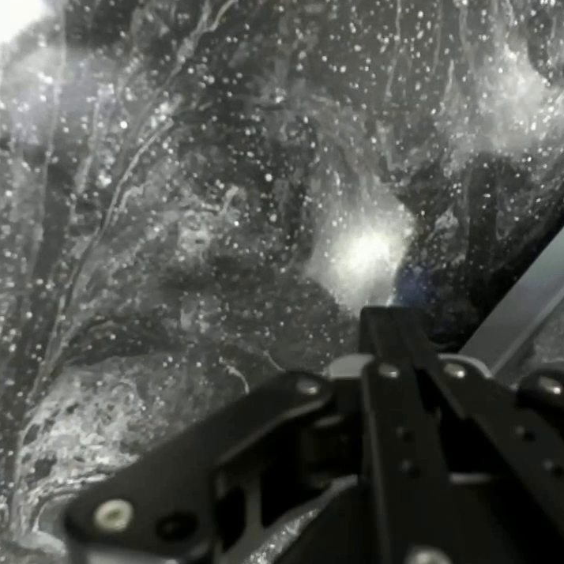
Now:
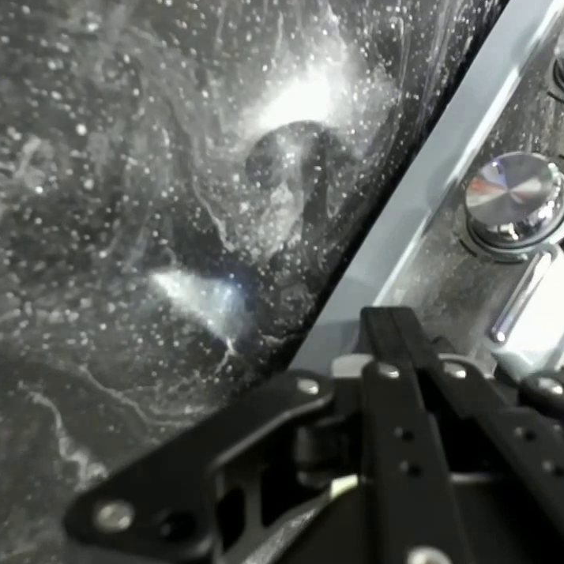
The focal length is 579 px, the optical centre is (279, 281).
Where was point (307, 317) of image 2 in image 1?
[469, 328]
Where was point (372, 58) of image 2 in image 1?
[556, 86]
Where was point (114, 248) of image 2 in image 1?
[292, 265]
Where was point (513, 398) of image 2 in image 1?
on the gripper
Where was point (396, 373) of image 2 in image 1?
on the gripper
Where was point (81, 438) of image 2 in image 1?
hidden
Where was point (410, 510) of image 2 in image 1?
on the gripper
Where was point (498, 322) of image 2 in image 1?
out of view
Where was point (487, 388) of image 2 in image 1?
on the gripper
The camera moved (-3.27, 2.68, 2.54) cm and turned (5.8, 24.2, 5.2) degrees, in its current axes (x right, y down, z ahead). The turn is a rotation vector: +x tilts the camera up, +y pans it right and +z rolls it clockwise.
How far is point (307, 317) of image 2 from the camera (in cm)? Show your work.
In image 1: (469, 328)
Lens distortion: small
Corrected for the turn = (469, 328) rotated by (-5.8, -24.2, -5.2) degrees = (225, 379)
Parallax in x = 225 − 307 = -82 px
Pixels from centre = 225 − 279 = -54 px
Depth = (focal length × move right − pixels from centre × move ahead) / parallax = (579 × (-3.27) − (-54) × 2.54) / (-82) = (-1893.33 − (-137.16)) / (-82) = -1756.17 / (-82) = 21.4 cm
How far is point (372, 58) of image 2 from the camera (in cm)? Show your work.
In image 1: (556, 86)
Lens distortion: small
Corrected for the turn = (556, 86) rotated by (-5.8, -24.2, -5.2) degrees = (276, 154)
Parallax in x = 276 − 372 = -96 px
Pixels from centre = 276 − 279 = -3 px
Depth = (focal length × move right − pixels from centre × move ahead) / parallax = (579 × (-3.27) − (-3) × 2.54) / (-96) = (-1893.33 − (-7.62)) / (-96) = -1885.71 / (-96) = 19.6 cm
